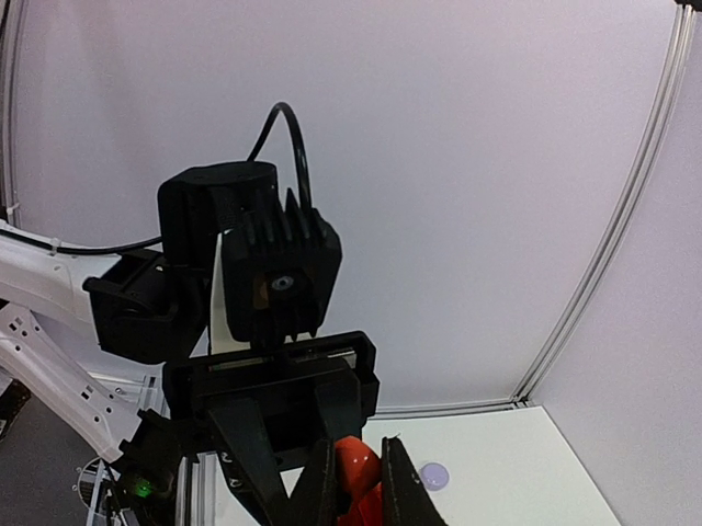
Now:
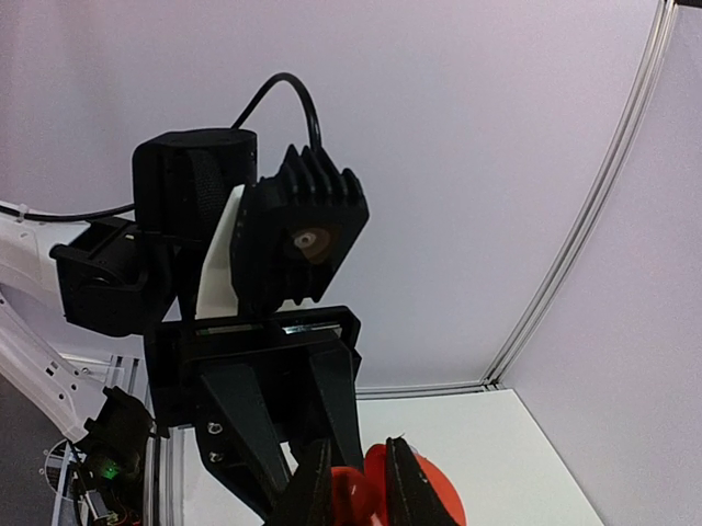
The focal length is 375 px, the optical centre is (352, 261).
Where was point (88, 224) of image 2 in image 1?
[119, 256]
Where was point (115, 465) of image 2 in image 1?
[149, 484]
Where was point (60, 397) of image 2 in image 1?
[96, 419]
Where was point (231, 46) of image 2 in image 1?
[255, 74]
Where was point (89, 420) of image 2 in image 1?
[124, 441]
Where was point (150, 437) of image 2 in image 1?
[184, 457]
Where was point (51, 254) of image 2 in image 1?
[84, 287]
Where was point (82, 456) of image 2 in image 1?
[116, 474]
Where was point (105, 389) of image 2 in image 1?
[140, 412]
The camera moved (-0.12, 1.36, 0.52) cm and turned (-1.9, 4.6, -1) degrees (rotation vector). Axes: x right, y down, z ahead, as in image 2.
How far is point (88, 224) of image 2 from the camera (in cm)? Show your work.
Same point in image 1: (119, 256)
Lens distortion: too large to triangulate
Depth ≈ 22.6 cm
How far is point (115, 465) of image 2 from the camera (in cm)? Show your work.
Same point in image 1: (149, 484)
Lens distortion: too large to triangulate
Depth ≈ 29.0 cm
